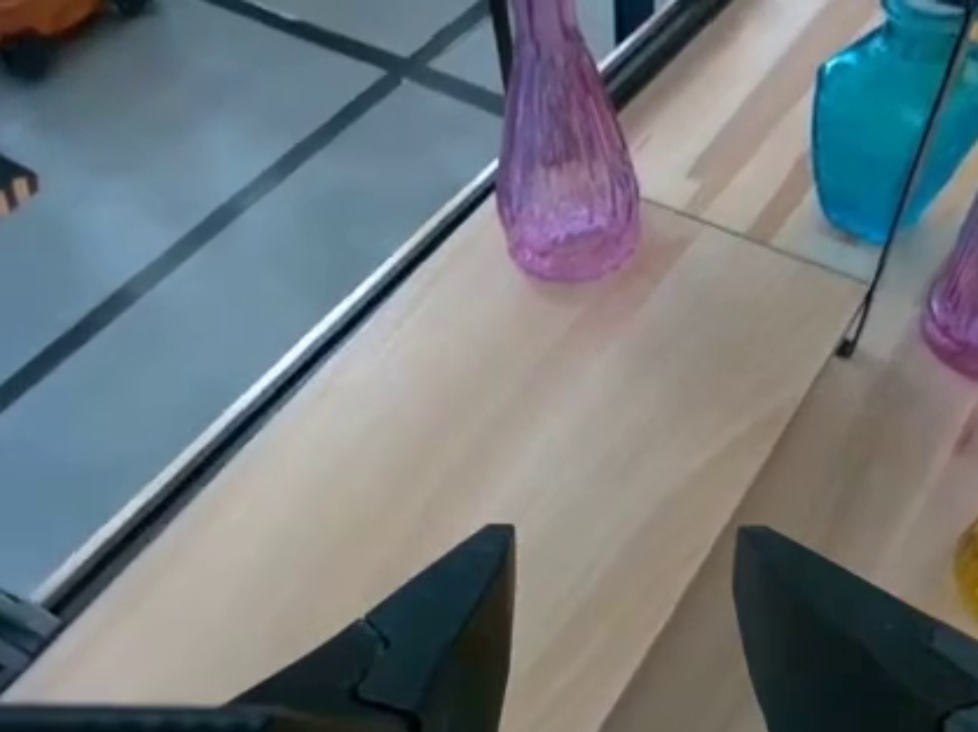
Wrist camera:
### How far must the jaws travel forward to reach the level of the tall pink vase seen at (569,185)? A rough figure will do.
25 centimetres more.

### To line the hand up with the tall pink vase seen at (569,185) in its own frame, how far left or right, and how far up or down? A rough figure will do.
It's 1 centimetre left and 4 centimetres up in the gripper's frame.

